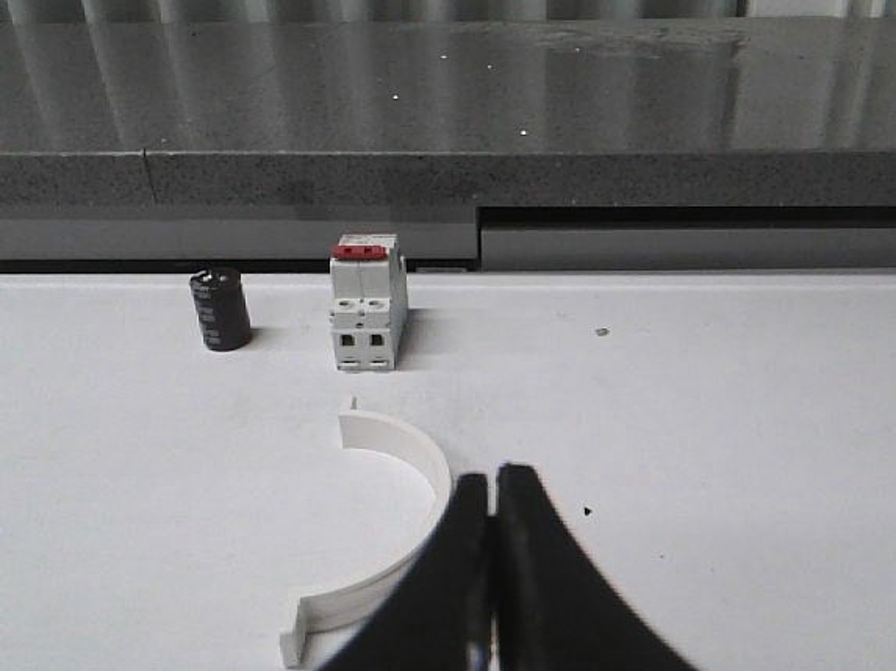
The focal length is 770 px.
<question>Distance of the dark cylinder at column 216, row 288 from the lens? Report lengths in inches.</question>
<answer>roughly 18.5 inches</answer>
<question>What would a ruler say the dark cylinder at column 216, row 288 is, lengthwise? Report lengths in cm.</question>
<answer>roughly 5.2 centimetres</answer>
